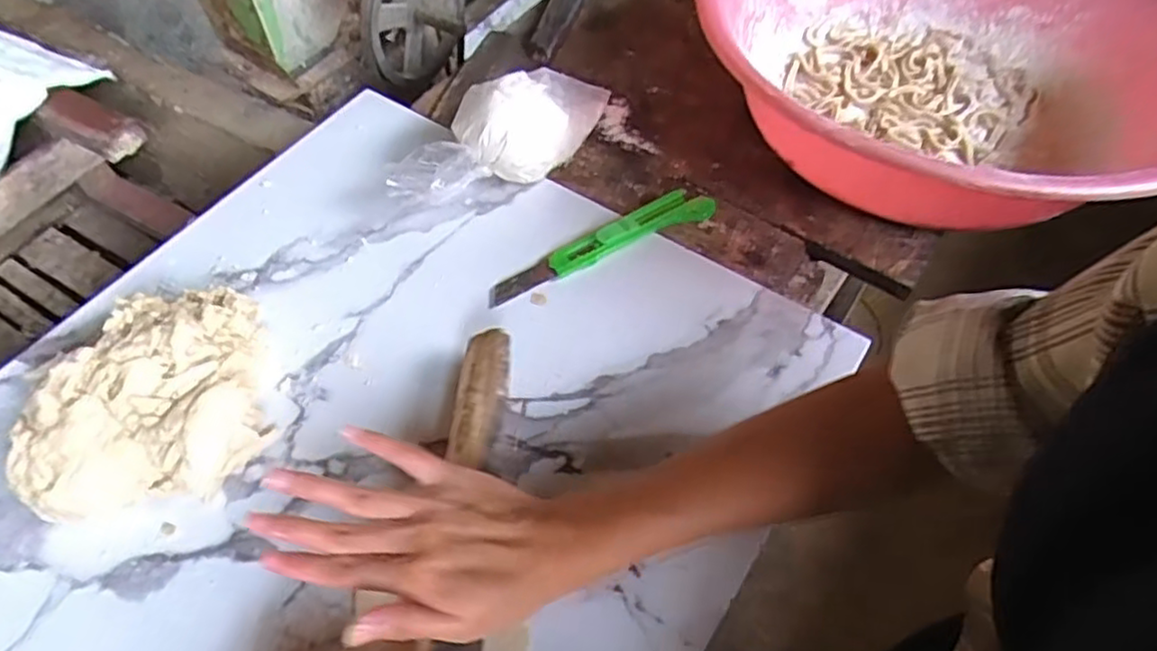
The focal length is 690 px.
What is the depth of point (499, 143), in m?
0.54
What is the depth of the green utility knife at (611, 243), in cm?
53.9
